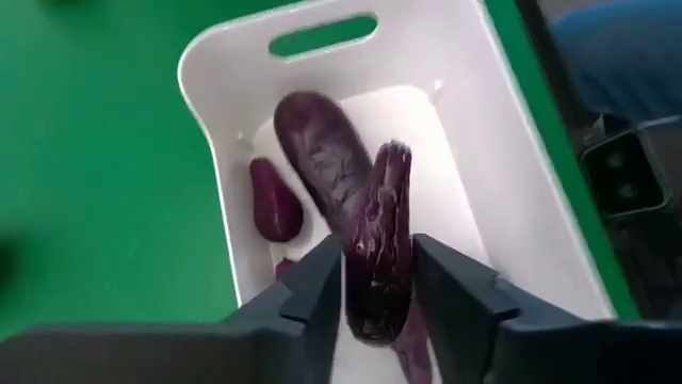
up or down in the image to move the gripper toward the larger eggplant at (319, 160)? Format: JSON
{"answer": "up"}

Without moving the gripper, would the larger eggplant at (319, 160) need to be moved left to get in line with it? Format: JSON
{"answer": false}

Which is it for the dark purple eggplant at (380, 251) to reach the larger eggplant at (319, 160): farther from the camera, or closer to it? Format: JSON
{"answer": "farther"}

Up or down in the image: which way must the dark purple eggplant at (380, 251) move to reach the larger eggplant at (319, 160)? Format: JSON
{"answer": "up"}

